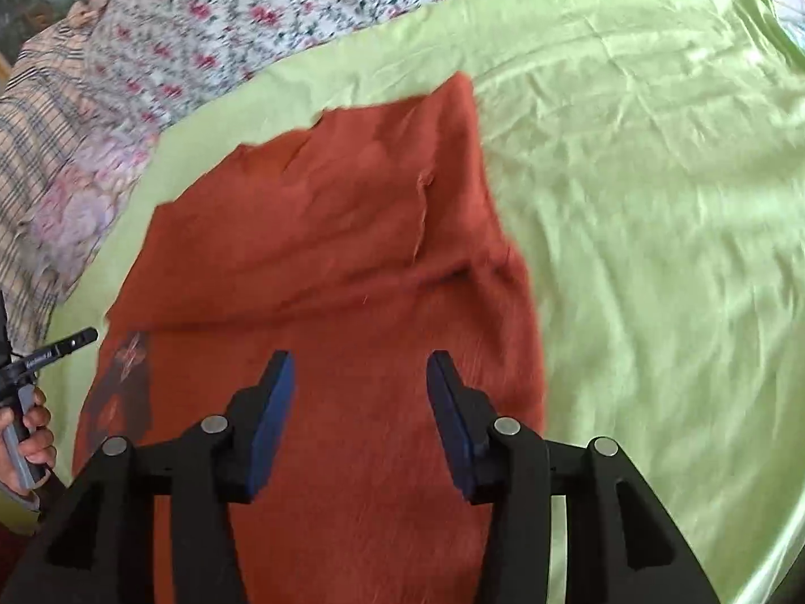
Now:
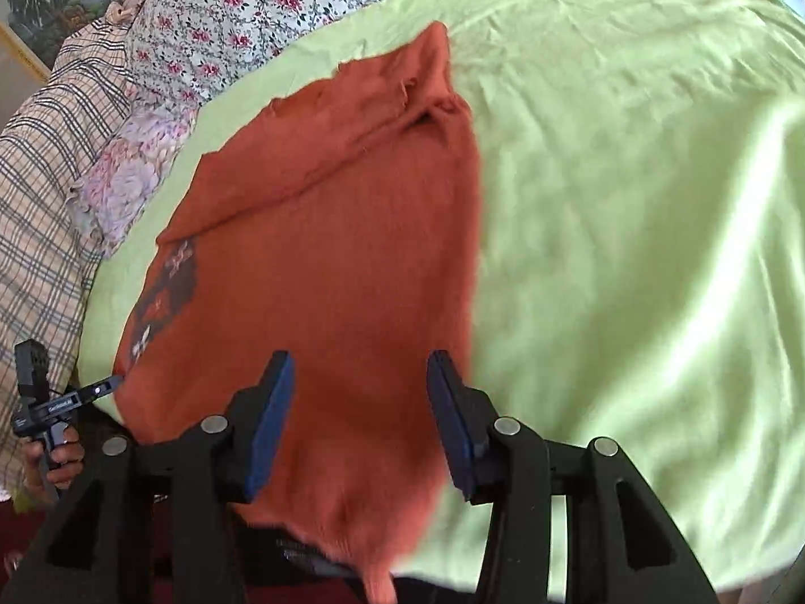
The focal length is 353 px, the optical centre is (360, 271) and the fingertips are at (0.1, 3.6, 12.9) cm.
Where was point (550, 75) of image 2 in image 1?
[635, 220]
